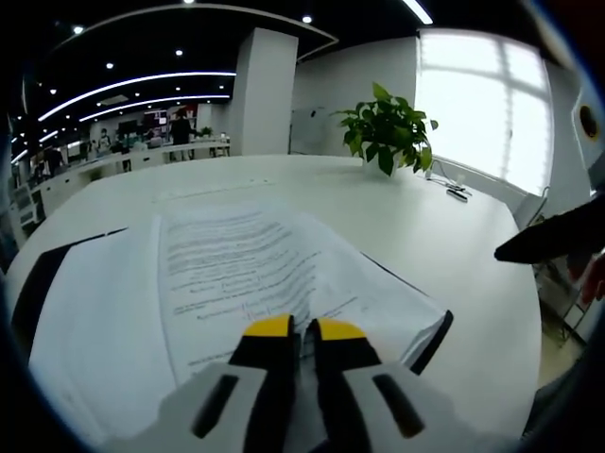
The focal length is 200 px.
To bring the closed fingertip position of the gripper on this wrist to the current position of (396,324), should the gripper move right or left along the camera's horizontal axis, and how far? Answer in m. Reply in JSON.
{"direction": "right", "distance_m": 0.059}

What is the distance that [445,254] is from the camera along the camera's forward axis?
0.228 meters

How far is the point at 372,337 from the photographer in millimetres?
105

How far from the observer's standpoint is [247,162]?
29.38 inches

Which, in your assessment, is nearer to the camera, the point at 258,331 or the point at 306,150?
the point at 258,331

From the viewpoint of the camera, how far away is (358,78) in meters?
2.292

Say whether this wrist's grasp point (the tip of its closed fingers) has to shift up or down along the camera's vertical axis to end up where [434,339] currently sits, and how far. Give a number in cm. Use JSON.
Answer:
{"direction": "down", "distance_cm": 2.8}

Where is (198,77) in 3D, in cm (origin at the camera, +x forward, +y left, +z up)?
(391.8, 305.2, 430.0)

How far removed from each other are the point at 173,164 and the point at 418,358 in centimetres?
98.1

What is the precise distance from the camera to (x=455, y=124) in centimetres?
148.2

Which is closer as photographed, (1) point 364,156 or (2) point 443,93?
(1) point 364,156

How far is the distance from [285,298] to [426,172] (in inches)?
48.72

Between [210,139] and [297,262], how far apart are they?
5.209m

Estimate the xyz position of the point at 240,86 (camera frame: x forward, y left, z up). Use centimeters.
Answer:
(224.8, 92.9, 203.4)

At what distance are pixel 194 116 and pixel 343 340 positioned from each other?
23.785 feet

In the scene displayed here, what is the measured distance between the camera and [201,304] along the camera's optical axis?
0.389 ft

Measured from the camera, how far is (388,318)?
0.120 meters

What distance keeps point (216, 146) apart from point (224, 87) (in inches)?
195.96

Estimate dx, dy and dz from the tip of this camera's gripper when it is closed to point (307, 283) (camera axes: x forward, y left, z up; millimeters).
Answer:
(34, 1, 14)

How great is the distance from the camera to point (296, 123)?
3.293 m

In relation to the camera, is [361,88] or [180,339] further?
[361,88]

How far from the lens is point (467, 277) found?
0.178 m

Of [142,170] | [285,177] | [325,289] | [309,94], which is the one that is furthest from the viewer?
[309,94]

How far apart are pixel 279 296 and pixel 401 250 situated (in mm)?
170

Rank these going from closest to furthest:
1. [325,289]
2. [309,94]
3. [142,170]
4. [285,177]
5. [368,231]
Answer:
[325,289] → [368,231] → [285,177] → [142,170] → [309,94]

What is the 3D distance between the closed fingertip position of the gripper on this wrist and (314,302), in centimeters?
1.9

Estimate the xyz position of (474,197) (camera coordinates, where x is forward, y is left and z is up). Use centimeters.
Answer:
(75.8, -89.4, 15.2)
